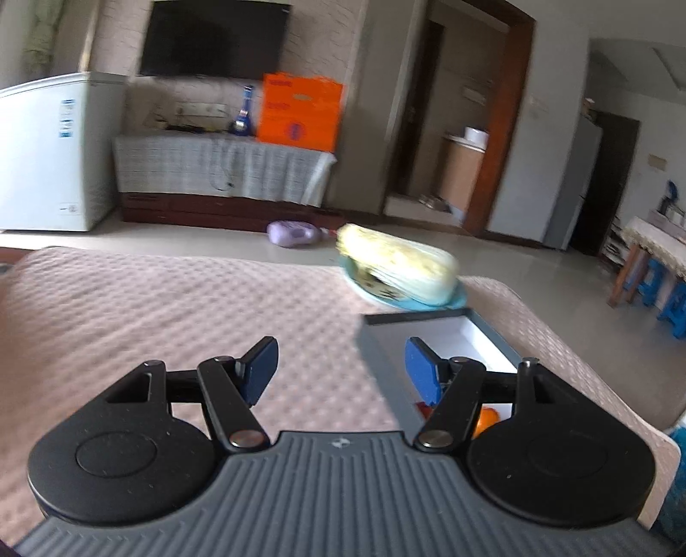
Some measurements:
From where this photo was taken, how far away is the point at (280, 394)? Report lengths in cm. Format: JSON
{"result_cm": 28.6}

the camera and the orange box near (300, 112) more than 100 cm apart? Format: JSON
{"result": true}

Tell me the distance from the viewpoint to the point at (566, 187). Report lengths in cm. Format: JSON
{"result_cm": 257.9}

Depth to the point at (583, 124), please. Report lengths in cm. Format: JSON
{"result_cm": 226.7}

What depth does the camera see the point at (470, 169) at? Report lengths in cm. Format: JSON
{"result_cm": 289.6}

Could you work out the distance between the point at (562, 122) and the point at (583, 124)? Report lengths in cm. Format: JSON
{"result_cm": 40.1}

